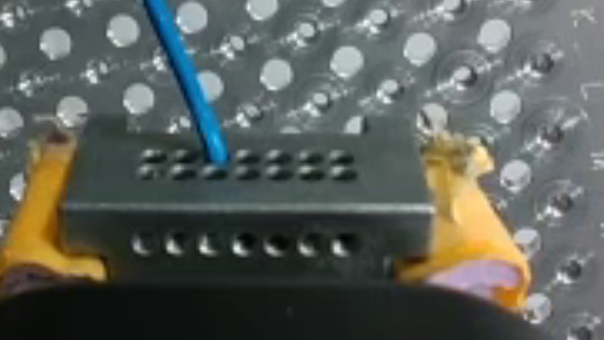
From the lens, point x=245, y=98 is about 281 mm away.
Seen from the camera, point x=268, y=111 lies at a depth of 282 mm.
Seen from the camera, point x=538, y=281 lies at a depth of 293 mm.
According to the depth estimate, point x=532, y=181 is 284 mm from the camera.
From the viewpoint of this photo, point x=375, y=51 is 275 mm away.
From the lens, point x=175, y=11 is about 275 mm away.
